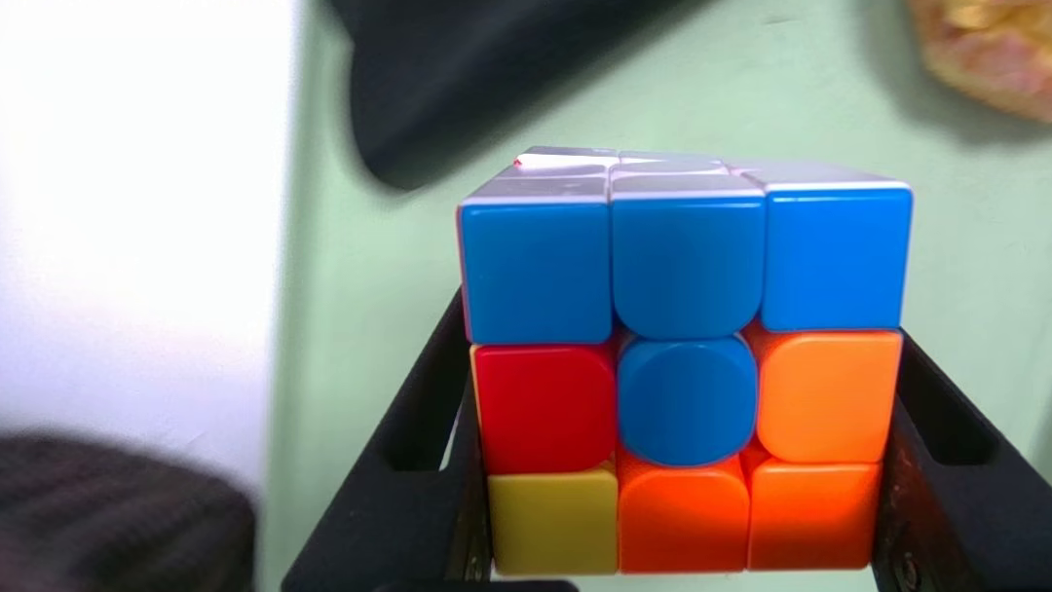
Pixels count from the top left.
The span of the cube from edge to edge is 19 mm.
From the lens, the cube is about 87 mm away.
